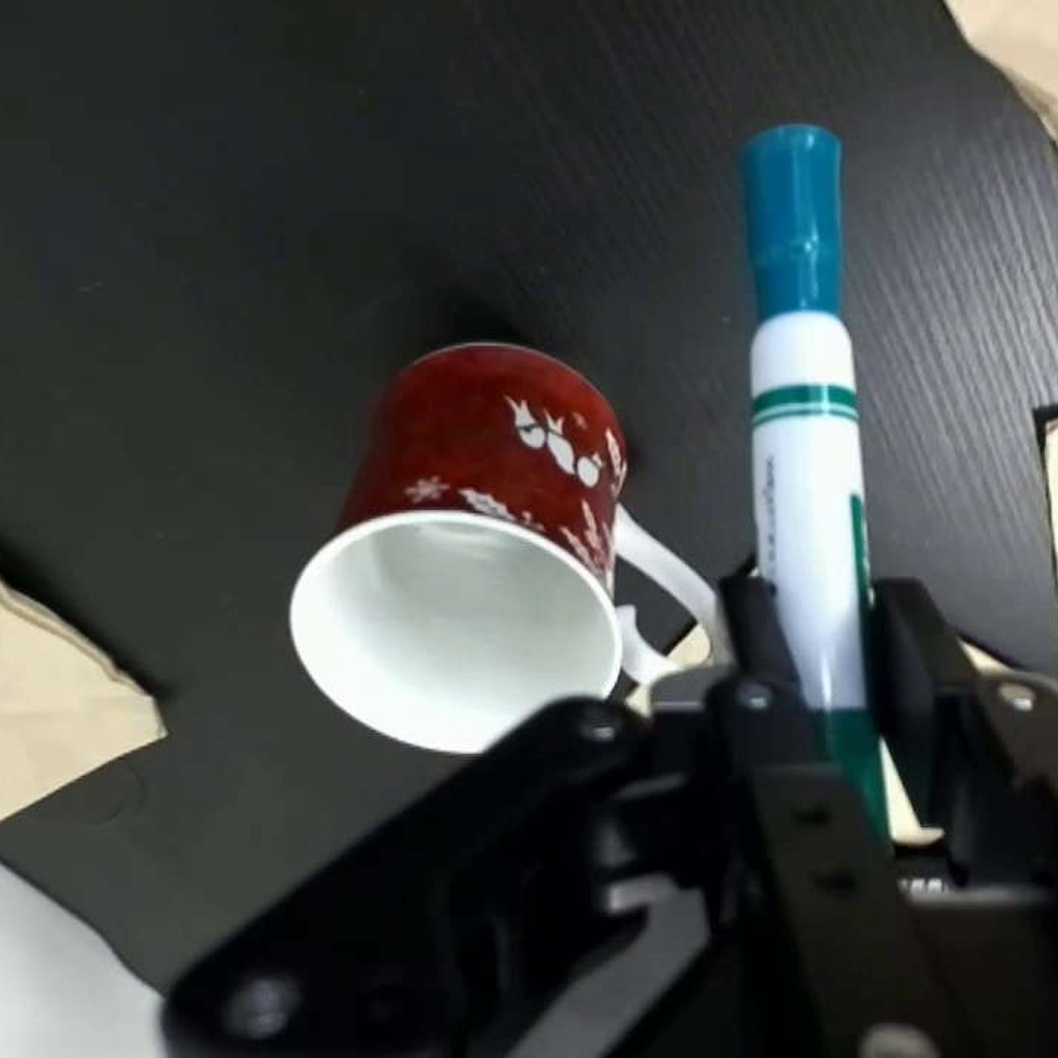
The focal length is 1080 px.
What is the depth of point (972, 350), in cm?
35.4
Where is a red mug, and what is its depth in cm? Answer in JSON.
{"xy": [460, 626], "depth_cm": 36.8}
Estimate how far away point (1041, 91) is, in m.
0.295
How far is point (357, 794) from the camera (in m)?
0.505
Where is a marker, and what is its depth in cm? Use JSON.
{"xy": [807, 435], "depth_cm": 16.8}
